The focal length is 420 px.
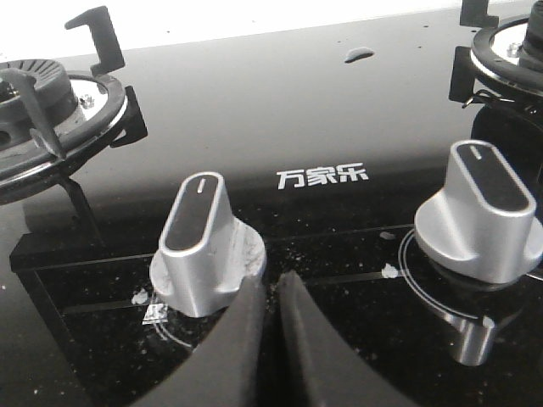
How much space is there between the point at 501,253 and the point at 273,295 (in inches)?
3.02

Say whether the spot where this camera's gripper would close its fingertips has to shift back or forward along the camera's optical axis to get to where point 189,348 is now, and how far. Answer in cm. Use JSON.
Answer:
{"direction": "forward", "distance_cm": 2.9}

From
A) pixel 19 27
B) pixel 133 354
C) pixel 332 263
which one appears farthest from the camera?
pixel 19 27

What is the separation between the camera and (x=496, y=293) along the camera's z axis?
0.488 feet

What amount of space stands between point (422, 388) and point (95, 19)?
0.351 metres

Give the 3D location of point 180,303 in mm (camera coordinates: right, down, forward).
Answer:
(-30, 38, 136)

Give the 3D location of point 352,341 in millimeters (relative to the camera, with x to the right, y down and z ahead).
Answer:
(27, 52, 140)

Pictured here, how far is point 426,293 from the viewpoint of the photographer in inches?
5.99

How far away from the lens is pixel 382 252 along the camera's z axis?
172 mm

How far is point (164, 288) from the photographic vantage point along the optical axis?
0.446ft

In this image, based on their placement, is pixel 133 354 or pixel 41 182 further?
pixel 41 182

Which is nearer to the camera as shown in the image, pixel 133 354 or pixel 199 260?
pixel 199 260

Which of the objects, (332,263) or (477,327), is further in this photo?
(332,263)

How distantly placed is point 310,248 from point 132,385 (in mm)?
84

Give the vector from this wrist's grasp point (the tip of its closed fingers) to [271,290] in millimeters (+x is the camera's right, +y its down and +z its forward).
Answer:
(0, 6, 41)

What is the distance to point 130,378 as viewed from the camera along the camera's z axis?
5.49 inches

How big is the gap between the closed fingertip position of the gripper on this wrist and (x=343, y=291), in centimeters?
5.0

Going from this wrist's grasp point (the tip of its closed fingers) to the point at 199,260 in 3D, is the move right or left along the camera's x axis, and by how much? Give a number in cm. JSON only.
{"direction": "left", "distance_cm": 2.1}

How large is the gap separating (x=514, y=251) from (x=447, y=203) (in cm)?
3.1

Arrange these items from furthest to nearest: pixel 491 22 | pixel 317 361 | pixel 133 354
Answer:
1. pixel 491 22
2. pixel 133 354
3. pixel 317 361

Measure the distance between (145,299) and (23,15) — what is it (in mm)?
496

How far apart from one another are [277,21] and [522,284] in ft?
1.499

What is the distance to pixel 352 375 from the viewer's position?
0.069 meters

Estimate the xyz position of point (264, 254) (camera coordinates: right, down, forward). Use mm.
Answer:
(-3, 25, 151)

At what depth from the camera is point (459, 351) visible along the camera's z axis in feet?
0.437

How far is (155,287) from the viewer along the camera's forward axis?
0.138 m

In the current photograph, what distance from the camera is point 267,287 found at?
0.160m
